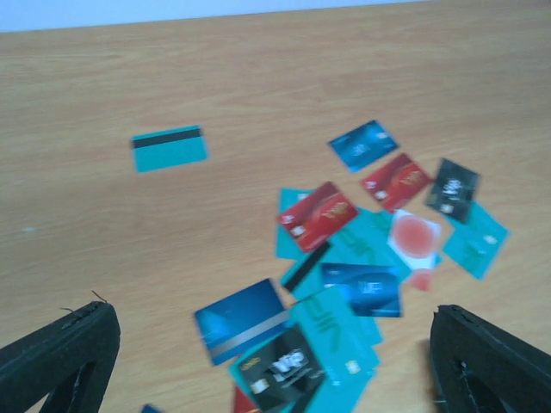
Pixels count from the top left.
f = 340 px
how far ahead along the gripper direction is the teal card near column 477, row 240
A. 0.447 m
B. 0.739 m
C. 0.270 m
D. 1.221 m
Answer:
C.
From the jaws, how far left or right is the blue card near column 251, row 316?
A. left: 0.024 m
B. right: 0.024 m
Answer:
A.
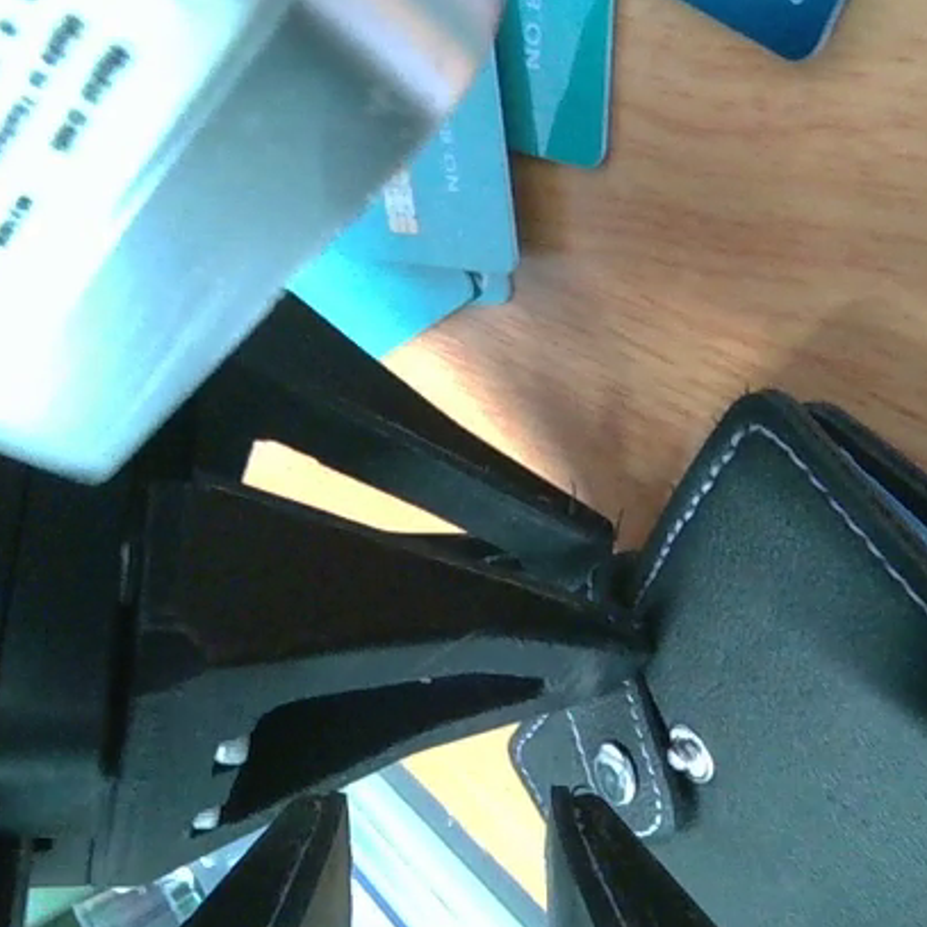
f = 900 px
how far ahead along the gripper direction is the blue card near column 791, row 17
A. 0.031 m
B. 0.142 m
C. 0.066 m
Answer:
A.
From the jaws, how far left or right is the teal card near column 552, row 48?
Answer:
right: 0.013 m
